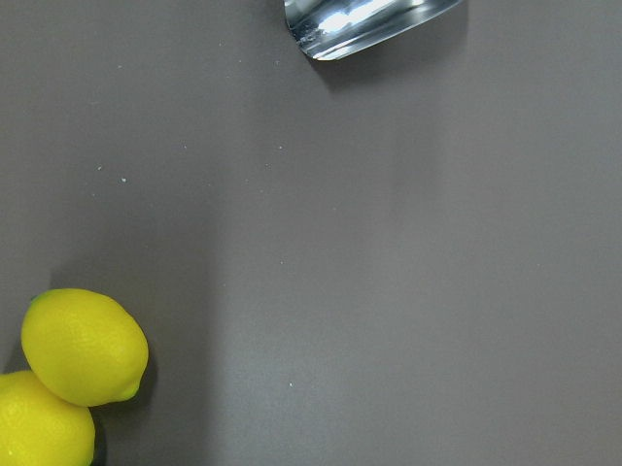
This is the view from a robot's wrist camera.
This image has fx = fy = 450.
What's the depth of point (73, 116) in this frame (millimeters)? 328 millimeters.
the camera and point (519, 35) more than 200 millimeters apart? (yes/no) Yes.
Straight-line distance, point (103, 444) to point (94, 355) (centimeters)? 10.4 centimeters.
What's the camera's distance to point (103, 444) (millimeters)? 338 millimeters.
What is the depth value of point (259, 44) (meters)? 0.329 meters.
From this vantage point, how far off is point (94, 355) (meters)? 0.279 meters.
